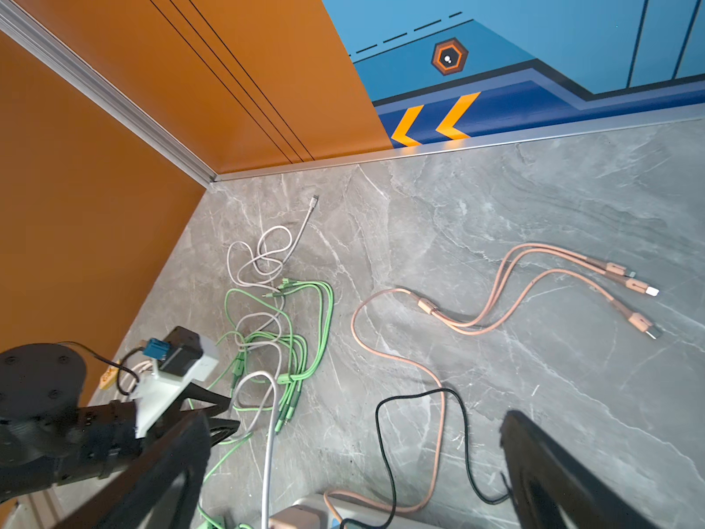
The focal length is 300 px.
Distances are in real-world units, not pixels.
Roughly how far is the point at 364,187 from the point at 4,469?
0.482 meters

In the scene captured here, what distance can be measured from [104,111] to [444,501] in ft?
3.131

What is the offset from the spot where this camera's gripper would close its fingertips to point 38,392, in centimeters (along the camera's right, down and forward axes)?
(-22.7, 3.7, 12.1)

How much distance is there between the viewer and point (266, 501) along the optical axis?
1.121 feet

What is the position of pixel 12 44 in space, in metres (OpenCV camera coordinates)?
(-0.667, -0.402, 0.576)

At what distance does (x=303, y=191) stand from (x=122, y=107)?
507 millimetres

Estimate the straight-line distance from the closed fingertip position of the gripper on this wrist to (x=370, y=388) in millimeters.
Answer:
279

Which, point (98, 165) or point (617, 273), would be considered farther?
point (98, 165)

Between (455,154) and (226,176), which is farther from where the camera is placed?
(226,176)

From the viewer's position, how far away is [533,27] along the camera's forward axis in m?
0.322

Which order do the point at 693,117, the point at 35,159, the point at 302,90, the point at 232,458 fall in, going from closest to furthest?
the point at 693,117 → the point at 232,458 → the point at 302,90 → the point at 35,159

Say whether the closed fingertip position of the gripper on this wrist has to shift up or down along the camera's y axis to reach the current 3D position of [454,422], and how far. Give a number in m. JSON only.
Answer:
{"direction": "down", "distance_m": 0.100}

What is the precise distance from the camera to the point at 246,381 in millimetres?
461

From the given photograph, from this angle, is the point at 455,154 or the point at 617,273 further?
the point at 455,154

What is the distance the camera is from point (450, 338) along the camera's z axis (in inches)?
13.31

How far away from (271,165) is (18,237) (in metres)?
0.526

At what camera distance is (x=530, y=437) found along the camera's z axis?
82 mm

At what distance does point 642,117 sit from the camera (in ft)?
1.116

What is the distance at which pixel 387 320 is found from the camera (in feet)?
1.268

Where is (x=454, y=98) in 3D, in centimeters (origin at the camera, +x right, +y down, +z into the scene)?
(15.0, -22.6, 42.7)

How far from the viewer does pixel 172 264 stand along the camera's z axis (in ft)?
2.453

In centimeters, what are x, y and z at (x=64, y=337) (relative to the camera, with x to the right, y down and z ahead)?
(-64.0, 15.1, 66.8)

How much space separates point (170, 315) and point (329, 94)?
1.755ft

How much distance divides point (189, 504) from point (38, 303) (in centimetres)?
82.4

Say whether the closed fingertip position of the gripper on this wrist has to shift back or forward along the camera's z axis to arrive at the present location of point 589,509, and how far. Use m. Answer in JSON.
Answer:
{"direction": "back", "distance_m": 0.034}

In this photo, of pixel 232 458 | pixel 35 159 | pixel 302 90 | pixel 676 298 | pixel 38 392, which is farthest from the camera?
pixel 35 159

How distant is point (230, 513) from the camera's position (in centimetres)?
38.3
